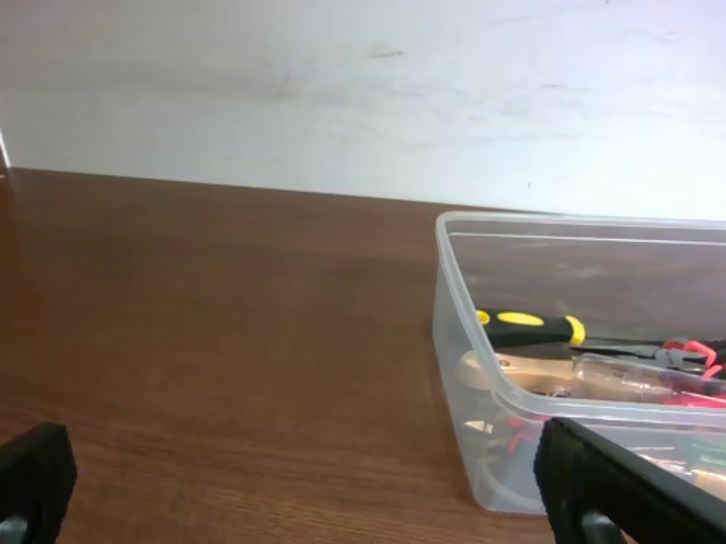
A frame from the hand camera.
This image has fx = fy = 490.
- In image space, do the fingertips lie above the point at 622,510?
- Yes.
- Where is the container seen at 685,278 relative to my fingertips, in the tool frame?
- The fingertips will meet the container seen at 685,278 after a gripper-frame move of 30.0 centimeters to the right, 10.2 centimeters down and 27.5 centimeters forward.
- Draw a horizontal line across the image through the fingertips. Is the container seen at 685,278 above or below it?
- In the image, the container seen at 685,278 is above the fingertips.
